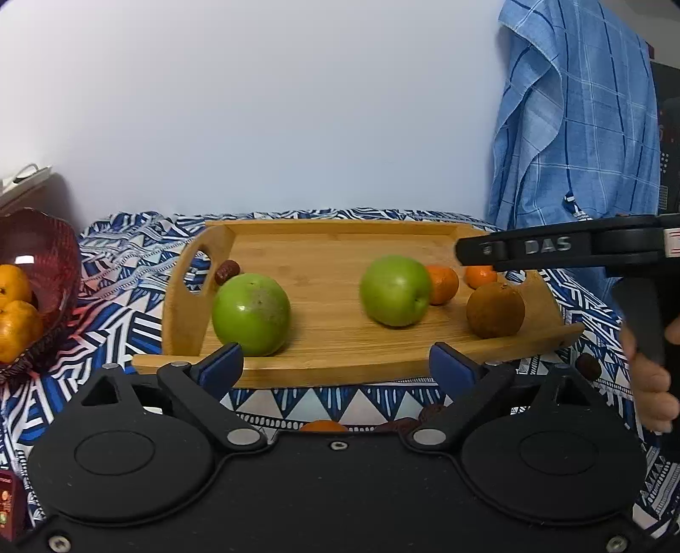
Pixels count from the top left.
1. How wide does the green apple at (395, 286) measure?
5.7 centimetres
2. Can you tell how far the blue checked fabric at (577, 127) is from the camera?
51.6 centimetres
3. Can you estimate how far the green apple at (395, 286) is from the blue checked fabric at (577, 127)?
66.3 centimetres
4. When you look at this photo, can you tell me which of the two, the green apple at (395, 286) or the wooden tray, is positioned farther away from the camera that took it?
The wooden tray
